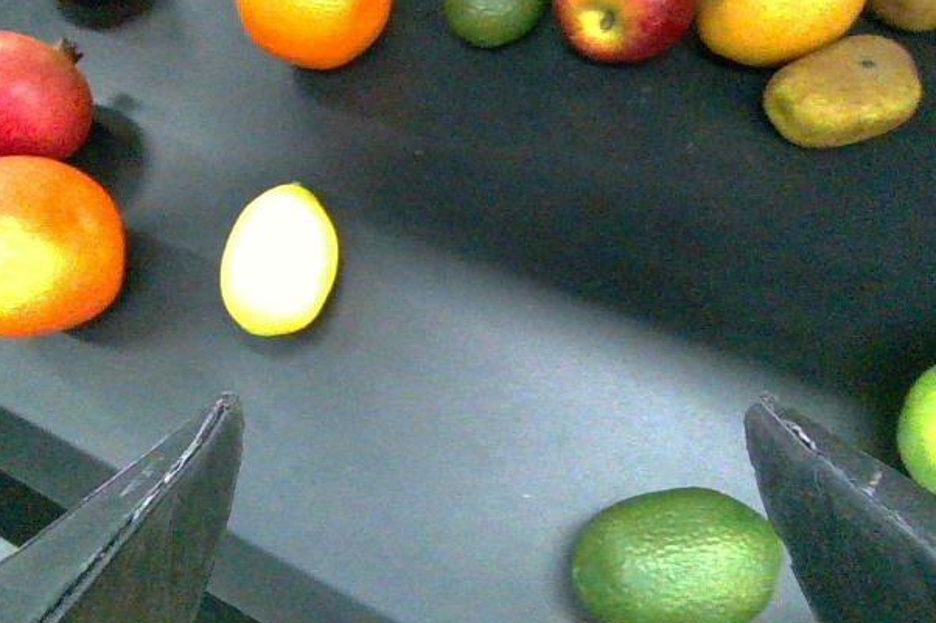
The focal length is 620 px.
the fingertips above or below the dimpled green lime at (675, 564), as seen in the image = above
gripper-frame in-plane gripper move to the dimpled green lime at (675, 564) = right 7.9 centimetres and down 13.3 centimetres
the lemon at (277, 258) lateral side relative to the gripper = left
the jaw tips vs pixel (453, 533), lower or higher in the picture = higher
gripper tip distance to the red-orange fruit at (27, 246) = 27.8 centimetres
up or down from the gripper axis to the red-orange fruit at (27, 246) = down
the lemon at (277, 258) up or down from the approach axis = down
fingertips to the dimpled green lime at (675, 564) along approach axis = 6.7 centimetres
